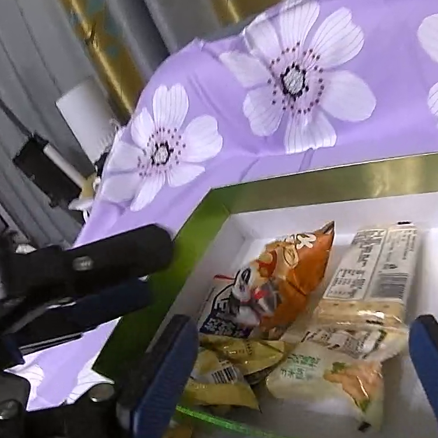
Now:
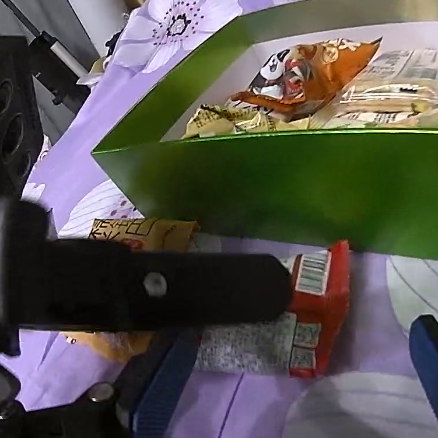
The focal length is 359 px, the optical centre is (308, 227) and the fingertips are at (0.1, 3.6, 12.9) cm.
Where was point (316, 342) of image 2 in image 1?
out of view
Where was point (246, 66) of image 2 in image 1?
[228, 240]
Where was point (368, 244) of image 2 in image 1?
out of view
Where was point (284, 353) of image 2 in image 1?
out of view
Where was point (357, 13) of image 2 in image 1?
[330, 189]
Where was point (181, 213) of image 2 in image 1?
[179, 422]
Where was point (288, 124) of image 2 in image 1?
[266, 349]
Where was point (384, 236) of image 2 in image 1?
out of view
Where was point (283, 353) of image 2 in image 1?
out of view
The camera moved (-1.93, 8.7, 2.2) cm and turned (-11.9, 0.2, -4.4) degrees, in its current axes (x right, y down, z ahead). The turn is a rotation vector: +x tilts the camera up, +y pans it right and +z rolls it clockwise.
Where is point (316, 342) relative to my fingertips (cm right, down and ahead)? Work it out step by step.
In image 1: out of view, so can't triangulate
Depth ≈ 13.3 cm
Right of the camera = (x − centre x) × depth ÷ focal length = (316 − 308) × 13.3 ÷ 359 = 0.3 cm
Down from the camera = (y − centre y) × depth ÷ focal length = (342 − 227) × 13.3 ÷ 359 = 4.3 cm
Offset = (right, down, depth) − fingertips = (0.3, 4.3, 13.3) − (0.1, 3.6, 12.9) = (0.2, 0.7, 0.4) cm
Between the fingers? yes
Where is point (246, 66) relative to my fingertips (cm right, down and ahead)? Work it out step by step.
In image 1: (228, 240)
Lens distortion: too large to triangulate
Depth ≈ 31.0 cm
Right of the camera ≈ -5.7 cm
Down from the camera ≈ -15.2 cm
Offset = (right, down, depth) − fingertips = (-5.7, -15.2, 31.0) − (0.1, 3.6, 12.9) = (-5.8, -18.8, 18.1) cm
Between the fingers? no
